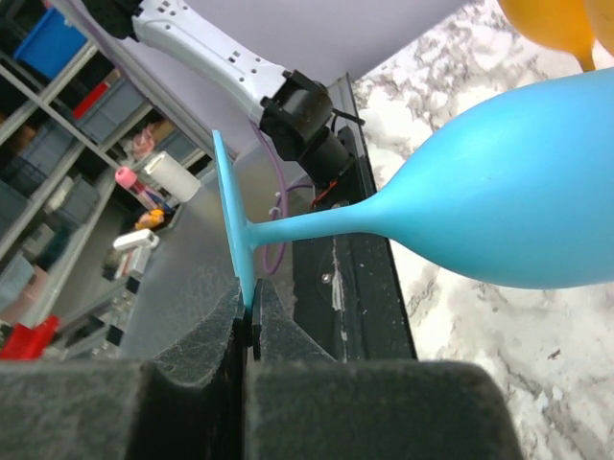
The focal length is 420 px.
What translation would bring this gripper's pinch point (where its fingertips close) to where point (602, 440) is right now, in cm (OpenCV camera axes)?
(18.7, 10.1, 10.3)

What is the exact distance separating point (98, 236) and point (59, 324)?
2.096 metres

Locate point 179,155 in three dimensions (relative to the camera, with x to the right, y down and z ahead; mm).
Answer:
(-756, -441, 2418)

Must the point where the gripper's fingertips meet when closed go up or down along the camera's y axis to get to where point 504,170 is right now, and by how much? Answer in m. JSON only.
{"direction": "up", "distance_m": 0.038}

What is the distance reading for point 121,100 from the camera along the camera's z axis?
2.134 meters

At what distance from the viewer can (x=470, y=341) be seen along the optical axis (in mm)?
334

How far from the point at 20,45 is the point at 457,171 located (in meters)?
2.766

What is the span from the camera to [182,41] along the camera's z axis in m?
0.491

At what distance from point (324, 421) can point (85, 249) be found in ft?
9.795

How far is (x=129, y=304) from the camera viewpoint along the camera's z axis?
2.516ft

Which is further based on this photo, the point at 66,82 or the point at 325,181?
the point at 66,82

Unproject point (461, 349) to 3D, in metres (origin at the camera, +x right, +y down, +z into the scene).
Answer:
(0.120, 0.093, 0.335)

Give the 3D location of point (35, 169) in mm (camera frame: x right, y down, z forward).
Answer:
(-1466, -330, 2123)

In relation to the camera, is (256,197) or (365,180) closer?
(365,180)

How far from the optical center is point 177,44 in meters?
0.496

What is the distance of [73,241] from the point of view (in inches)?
85.06

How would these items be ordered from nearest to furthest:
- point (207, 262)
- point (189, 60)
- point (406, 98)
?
point (189, 60), point (406, 98), point (207, 262)

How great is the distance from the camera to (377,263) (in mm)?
448

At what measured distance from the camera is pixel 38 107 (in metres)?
2.264

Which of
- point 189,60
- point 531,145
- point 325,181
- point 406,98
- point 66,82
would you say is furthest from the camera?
point 66,82

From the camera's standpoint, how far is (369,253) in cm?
46.5

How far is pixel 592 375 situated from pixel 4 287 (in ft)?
6.997

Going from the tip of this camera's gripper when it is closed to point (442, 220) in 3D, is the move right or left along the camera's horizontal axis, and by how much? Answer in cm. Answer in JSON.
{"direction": "right", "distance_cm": 6.2}

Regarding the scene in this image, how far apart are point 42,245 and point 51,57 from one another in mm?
981

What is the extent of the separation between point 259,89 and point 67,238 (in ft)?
6.954

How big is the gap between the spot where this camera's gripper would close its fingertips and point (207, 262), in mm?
557

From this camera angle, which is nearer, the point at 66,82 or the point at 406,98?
the point at 406,98
